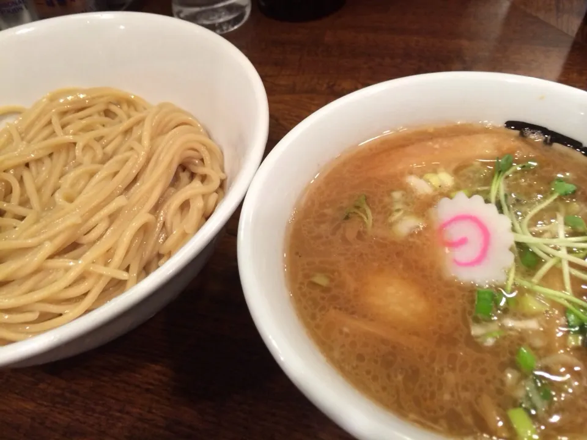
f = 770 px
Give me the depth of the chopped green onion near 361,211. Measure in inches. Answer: 14.9 inches or so.
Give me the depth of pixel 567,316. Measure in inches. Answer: 13.1 inches or so.
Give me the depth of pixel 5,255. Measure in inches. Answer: 15.7 inches or so.
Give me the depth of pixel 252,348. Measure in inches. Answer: 14.8 inches or so.
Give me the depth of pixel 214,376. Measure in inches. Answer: 14.5 inches or so.
